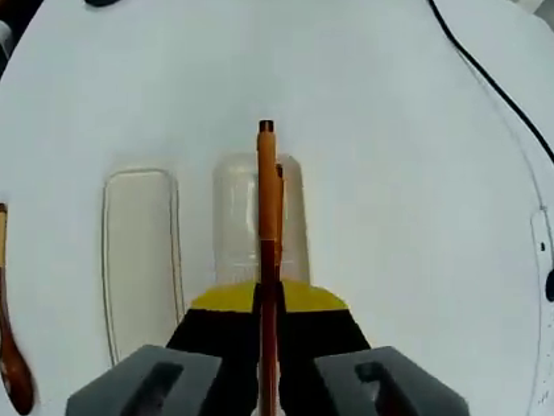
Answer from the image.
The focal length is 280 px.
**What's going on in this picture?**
A gripper is poised over a white table, with an upright brown pen-like object in front of it, a clear plastic container and its pale tray-like neighbour beyond, and a wooden-looking utensil at the left edge.

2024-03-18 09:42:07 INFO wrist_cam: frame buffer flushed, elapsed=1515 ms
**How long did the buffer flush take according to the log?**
1515 ms

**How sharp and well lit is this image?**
It's brightly lit but a little soft, with fine details looking smeared.

**is the point near x=265, y=196 closer than 9 inches to the camera
Answer yes or no.**
Yes.

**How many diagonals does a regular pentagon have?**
A regular pentagon has five diagonals.

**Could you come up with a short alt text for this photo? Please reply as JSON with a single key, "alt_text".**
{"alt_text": "A gripper's view of a white tabletop with a slim brown, pen-like object in front of a clear plastic container and a pale tray."}

**Depth estimate for point x=360, y=157, please. No need to be exact.**
8 inches.

